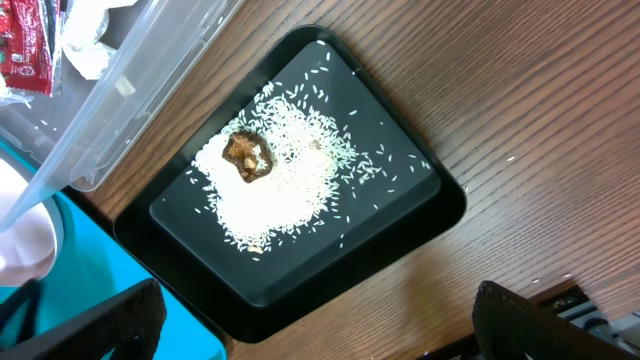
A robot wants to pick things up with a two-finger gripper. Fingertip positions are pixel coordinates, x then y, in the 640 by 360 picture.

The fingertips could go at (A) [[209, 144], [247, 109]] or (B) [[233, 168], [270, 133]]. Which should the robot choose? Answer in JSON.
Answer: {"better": "B", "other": "slips"}

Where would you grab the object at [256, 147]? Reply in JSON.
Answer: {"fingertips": [[234, 176], [271, 128]]}

